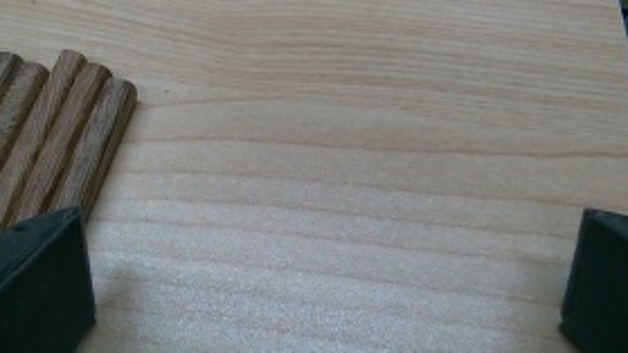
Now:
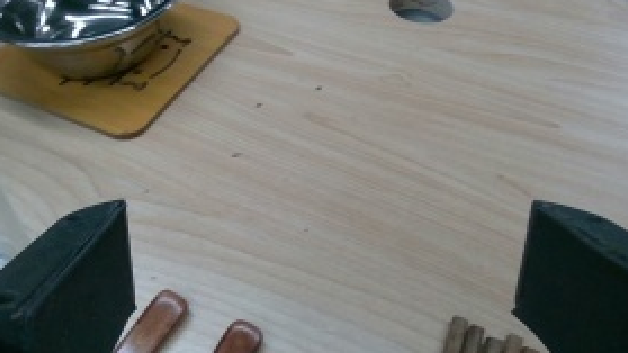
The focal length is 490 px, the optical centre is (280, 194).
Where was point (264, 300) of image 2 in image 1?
out of view
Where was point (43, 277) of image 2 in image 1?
on the gripper
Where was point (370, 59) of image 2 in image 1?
out of view
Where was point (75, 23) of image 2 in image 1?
out of view
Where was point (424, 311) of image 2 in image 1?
out of view
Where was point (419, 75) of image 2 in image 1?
out of view
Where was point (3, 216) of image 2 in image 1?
out of view
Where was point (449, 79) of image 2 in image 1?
out of view
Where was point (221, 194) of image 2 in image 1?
out of view
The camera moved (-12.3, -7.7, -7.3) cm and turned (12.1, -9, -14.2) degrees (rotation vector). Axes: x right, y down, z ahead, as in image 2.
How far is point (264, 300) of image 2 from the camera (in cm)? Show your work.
Match in image 1: out of view, so can't triangulate
Depth ~ 22.2 cm
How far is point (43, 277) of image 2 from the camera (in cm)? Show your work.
Match in image 1: it moves with the camera, so can't triangulate
Depth ~ 7.0 cm
